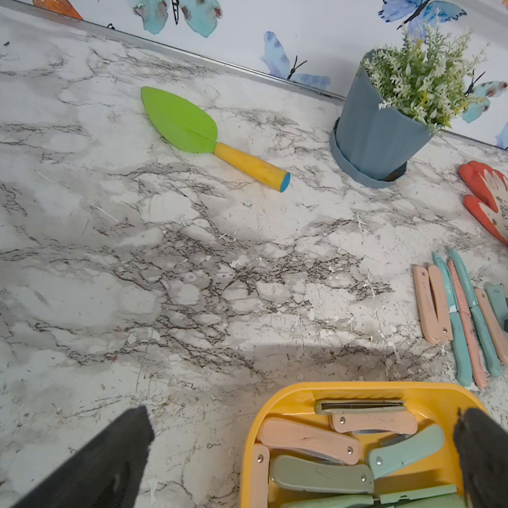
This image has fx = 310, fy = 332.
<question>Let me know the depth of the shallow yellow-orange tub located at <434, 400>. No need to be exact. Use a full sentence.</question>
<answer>The z-distance from the camera to the shallow yellow-orange tub located at <434, 400> is 317 millimetres.</answer>
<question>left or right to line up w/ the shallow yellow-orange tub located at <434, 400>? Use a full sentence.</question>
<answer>Compared with the jaws, the shallow yellow-orange tub located at <434, 400> is off to the right.</answer>
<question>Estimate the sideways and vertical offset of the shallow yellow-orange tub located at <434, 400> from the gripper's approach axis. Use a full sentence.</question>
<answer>The sideways and vertical offset from the gripper's axis to the shallow yellow-orange tub located at <434, 400> is 138 millimetres right and 187 millimetres down.</answer>
